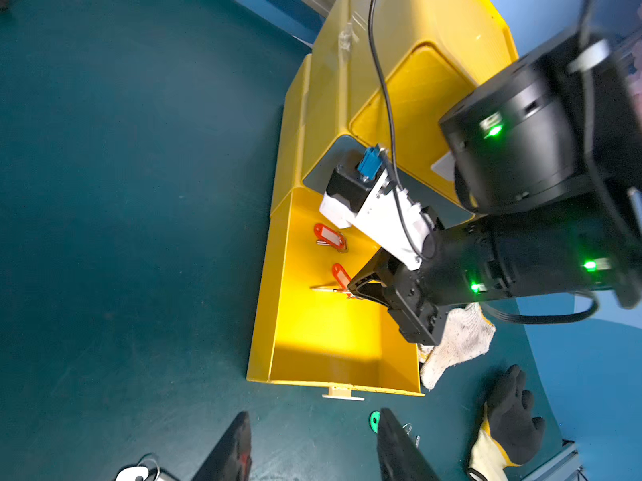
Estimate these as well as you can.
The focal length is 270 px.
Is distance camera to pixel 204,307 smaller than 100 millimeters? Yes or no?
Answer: No
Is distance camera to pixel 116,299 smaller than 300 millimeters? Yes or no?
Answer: Yes
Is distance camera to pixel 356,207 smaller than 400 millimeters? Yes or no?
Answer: Yes
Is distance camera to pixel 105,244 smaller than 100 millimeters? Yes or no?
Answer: No
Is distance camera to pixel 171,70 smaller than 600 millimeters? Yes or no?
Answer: Yes
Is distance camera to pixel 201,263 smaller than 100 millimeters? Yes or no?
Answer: No
